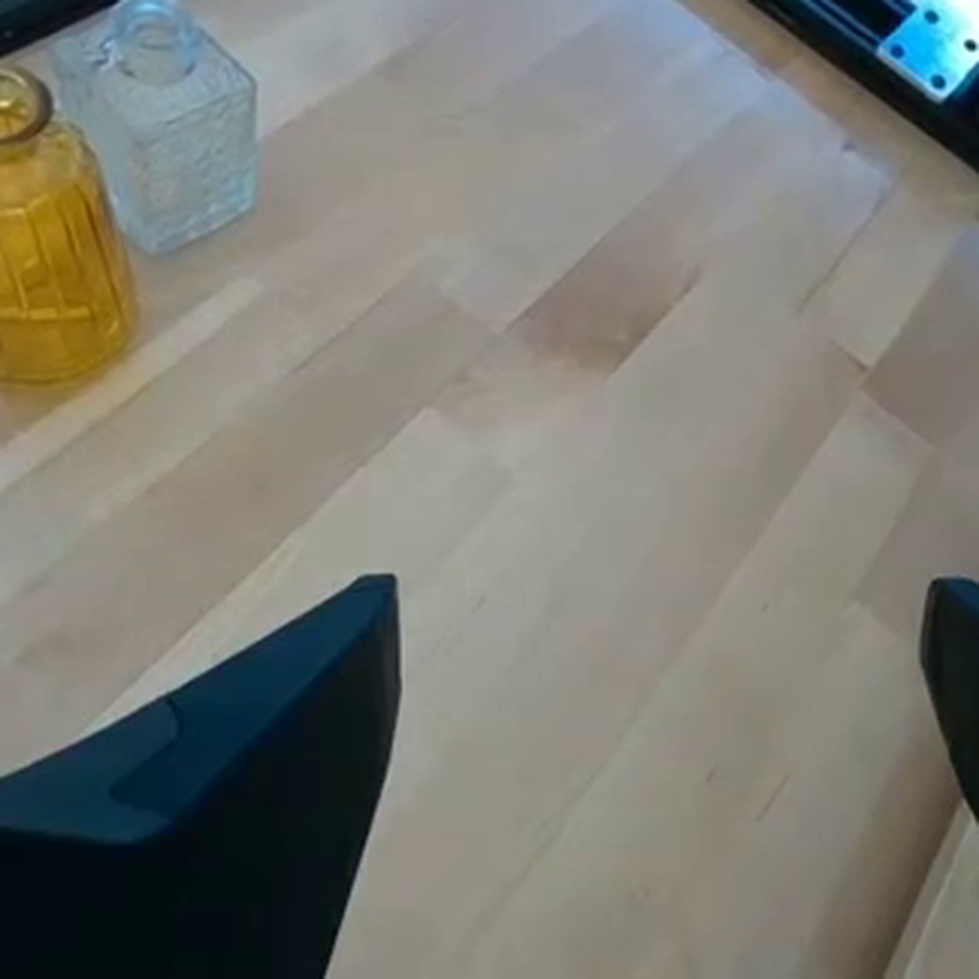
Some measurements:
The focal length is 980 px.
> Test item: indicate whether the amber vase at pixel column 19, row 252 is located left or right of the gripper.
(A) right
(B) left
B
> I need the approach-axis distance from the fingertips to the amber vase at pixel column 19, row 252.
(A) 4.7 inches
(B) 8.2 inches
B
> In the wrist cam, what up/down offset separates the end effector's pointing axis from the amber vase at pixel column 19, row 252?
Up by 0.3 inches
